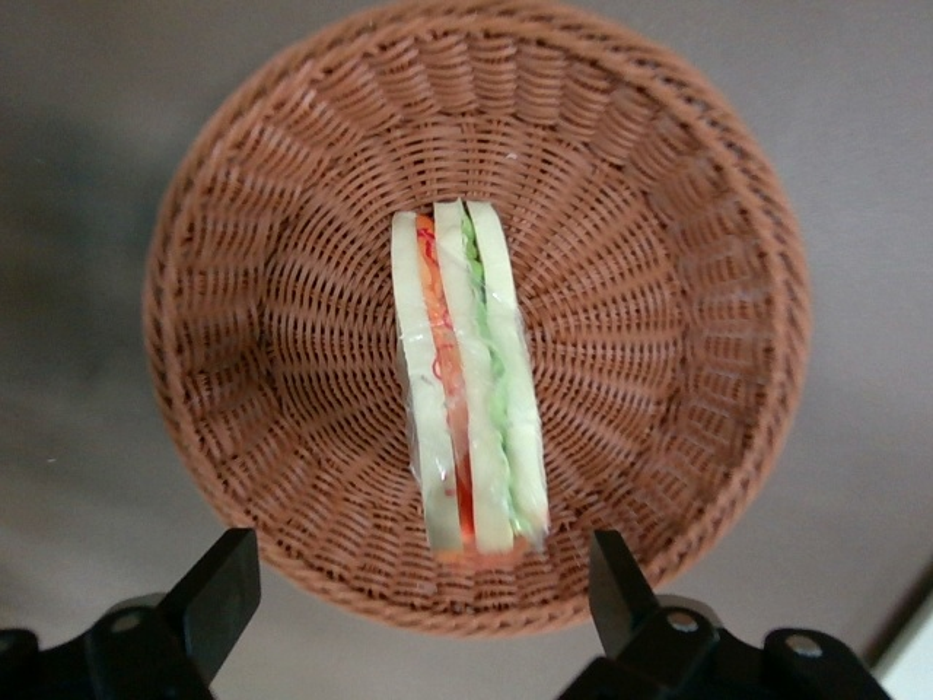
How far should the hand move laterally to line up with the wrapped wedge sandwich? Right: 0.011 m.
How far does the hand need to go straight ahead to be even with the wrapped wedge sandwich? 0.053 m.
how far should the hand go to the side and up or down to be in front of the round reddish-brown wicker basket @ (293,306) Left: 0.077 m; up: 0.056 m.
Given the gripper's current pointing direction, how far ahead of the fingertips is the round reddish-brown wicker basket? 0.137 m.
Teleop check: in the wrist view, should I jog up or down to line up with the wrapped wedge sandwich, and how far? Up: 0.035 m.
